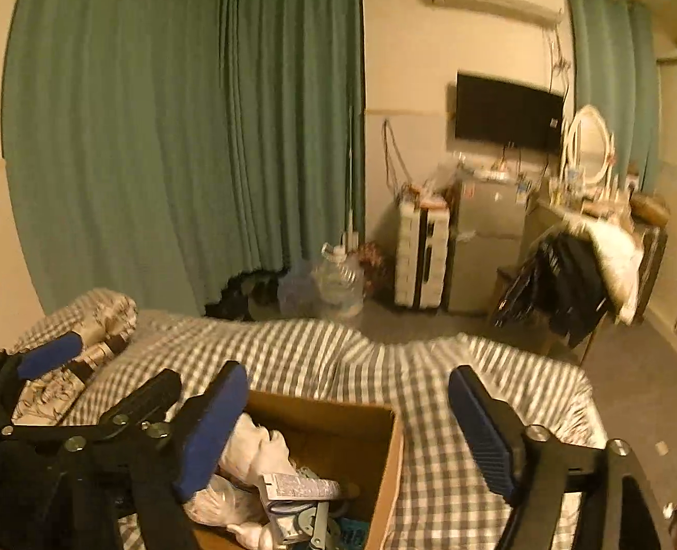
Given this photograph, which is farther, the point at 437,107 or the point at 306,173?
the point at 306,173

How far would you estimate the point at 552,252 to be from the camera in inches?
36.58

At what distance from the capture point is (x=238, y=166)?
6.697 feet

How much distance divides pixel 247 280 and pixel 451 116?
5.759 feet

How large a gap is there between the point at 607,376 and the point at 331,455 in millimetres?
1697

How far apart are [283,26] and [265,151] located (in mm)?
913

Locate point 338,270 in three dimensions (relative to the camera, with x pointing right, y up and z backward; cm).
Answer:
(0.0, 2.4, -159.3)

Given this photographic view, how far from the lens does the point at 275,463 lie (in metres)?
0.288

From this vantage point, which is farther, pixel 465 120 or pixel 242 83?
pixel 242 83

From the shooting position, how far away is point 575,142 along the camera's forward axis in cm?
149.1

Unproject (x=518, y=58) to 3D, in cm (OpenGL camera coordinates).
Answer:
(111.4, 137.9, -142.4)

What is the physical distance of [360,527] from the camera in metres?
0.255

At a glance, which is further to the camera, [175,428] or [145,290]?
[145,290]

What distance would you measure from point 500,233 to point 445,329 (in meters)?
0.617

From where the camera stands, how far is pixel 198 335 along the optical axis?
55.4 cm

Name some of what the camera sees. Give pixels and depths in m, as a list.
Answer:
- sock [256, 452]: 0.297 m

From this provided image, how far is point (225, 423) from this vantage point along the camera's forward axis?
0.291 feet

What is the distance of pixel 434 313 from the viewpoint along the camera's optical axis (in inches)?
72.05
